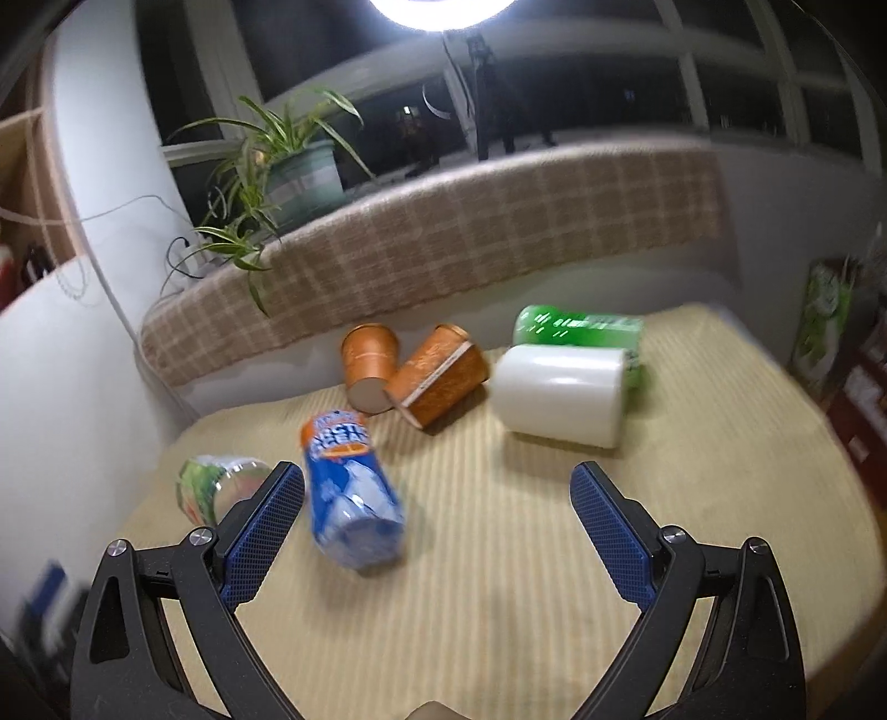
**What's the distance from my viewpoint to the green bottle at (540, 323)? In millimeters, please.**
It's about 292 mm away.

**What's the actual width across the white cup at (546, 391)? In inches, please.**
That'd be about 2.7 in.

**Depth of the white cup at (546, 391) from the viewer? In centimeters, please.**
That's 23.0 cm.

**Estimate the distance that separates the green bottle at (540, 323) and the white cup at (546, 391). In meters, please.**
Around 0.085 m.

